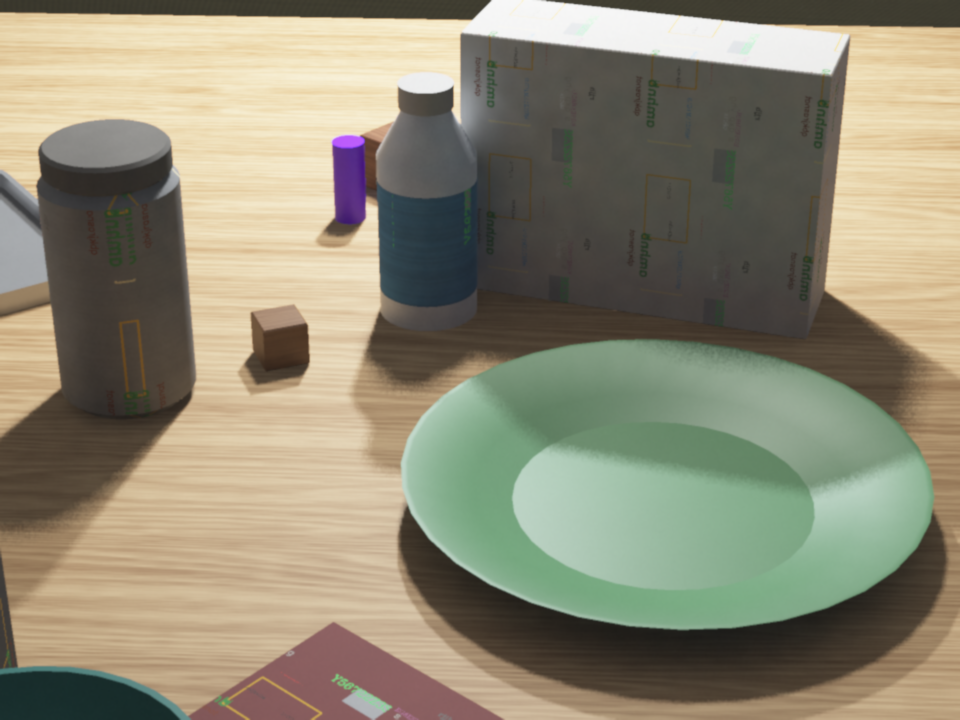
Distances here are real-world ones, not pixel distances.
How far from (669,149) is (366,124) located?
1.141 ft

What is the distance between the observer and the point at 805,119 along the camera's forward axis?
3.235 ft

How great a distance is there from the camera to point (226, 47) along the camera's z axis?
1.443 meters

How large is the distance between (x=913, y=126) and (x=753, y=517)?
510 mm

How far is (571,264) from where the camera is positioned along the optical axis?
1070 mm

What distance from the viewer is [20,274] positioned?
110.8 centimetres

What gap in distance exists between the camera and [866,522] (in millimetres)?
871

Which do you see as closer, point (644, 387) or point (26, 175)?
point (644, 387)

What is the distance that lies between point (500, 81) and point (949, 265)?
29.8cm

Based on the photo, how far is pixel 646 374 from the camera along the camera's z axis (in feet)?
3.229

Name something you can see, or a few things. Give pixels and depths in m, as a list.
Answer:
- plate [667, 484]: 0.914 m
- box [654, 161]: 1.024 m

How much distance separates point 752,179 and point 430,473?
0.252 m

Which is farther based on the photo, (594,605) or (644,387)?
(644,387)

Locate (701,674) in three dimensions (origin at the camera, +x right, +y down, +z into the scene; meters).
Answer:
(0.092, 0.131, 0.796)

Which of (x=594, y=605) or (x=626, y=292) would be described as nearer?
(x=594, y=605)

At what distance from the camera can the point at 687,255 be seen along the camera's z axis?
1045mm

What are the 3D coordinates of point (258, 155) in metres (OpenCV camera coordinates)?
(-0.147, -0.135, 1.266)

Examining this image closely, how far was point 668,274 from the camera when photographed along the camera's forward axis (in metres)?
1.054
